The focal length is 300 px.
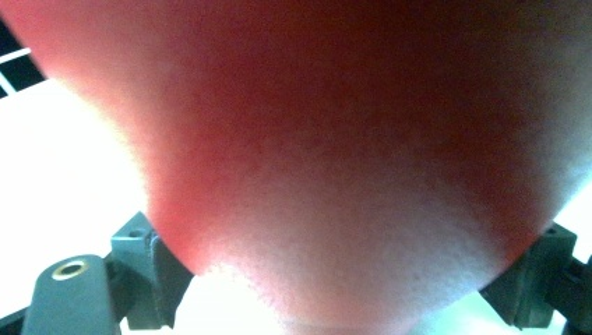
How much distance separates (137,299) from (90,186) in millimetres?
173

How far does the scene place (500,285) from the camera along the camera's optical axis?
73mm

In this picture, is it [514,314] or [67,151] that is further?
[67,151]

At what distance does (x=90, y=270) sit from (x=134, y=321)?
0.020 meters

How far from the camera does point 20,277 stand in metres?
0.163

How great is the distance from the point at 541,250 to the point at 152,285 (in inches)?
3.34

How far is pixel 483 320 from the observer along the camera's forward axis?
5.03 inches

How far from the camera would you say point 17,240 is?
18.0 cm

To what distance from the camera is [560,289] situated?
64 mm

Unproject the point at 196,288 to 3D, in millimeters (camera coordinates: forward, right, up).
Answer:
(145, -48, -58)

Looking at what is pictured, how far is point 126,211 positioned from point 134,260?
0.140 meters

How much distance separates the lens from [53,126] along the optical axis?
0.872 feet

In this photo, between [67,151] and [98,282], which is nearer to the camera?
[98,282]

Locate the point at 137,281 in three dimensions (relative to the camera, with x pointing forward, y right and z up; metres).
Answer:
(0.069, -0.036, -0.026)

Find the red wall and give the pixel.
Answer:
(334, 161)

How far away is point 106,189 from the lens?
204 millimetres

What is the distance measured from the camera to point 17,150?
0.245 meters
